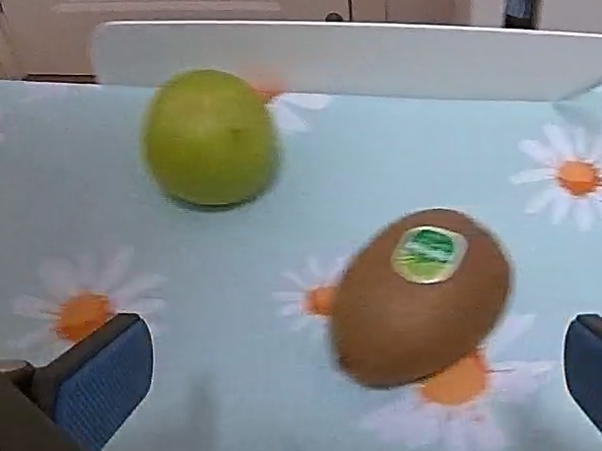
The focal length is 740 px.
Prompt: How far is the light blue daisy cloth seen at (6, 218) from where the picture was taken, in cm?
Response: Close to 29.2 cm.

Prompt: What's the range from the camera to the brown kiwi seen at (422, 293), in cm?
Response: It's about 21.8 cm away.

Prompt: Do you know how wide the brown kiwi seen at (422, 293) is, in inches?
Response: Just about 2.5 in.

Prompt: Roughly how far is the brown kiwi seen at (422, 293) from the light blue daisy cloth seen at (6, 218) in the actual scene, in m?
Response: ~0.186 m

